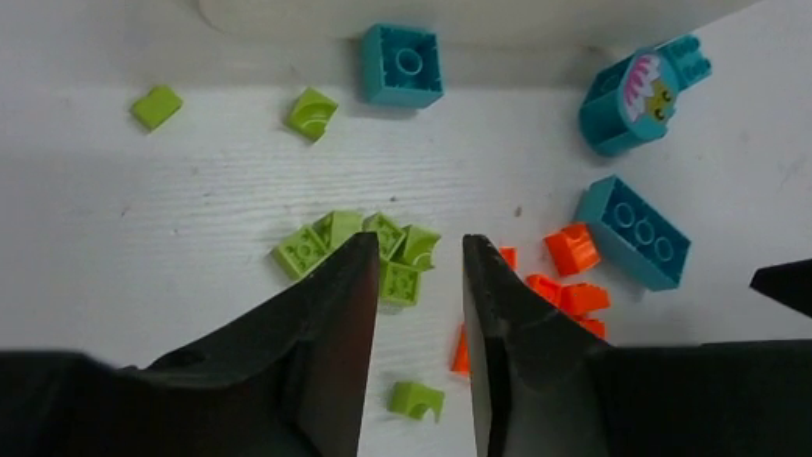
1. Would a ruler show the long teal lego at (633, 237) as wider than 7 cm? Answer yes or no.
No
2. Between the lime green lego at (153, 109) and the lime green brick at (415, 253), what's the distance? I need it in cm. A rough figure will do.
12 cm
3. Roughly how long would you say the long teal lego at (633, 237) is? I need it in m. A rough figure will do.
0.07 m
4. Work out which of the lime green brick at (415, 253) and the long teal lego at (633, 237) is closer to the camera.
The lime green brick
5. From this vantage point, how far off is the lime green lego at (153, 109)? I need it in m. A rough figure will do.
0.23 m
